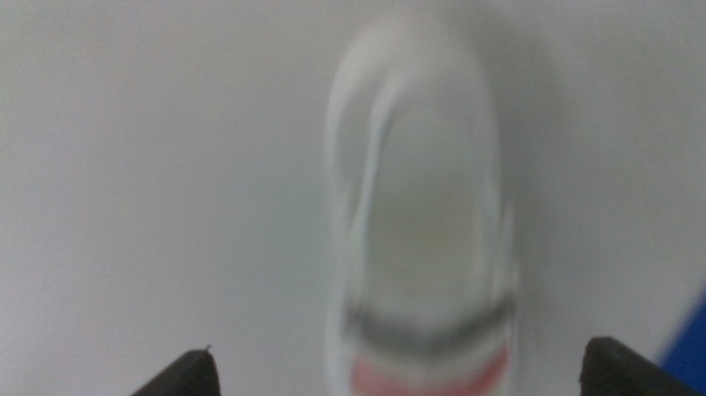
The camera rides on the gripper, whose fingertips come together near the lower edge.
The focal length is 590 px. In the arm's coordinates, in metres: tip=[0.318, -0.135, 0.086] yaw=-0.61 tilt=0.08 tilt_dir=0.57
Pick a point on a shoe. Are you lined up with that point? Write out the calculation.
Shoe: pixel (421, 247)
Spot straight below the gripper: (393, 274)
Offset right in the picture ≈ 0.008 m
Offset up in the picture ≈ 0.007 m
Picture right, in the arm's axes = (cos(yaw), sin(yaw)) = (cos(-0.61), sin(-0.61)) = (0.820, -0.573)
Picture up, in the arm's axes = (-sin(yaw), cos(yaw)) = (0.573, 0.820)
Move = offset right × picture right + offset up × picture up = 0.008 × (0.820, -0.573) + 0.007 × (0.573, 0.820) = (0.011, 0.001) m
New position = tip + move = (0.318, -0.135) + (0.011, 0.001) = (0.329, -0.134) m
Distance to move = √(0.011² + 0.001²) = 0.011 m
Lined up (within 0.02 m)? 0.011 < 0.02, so yes
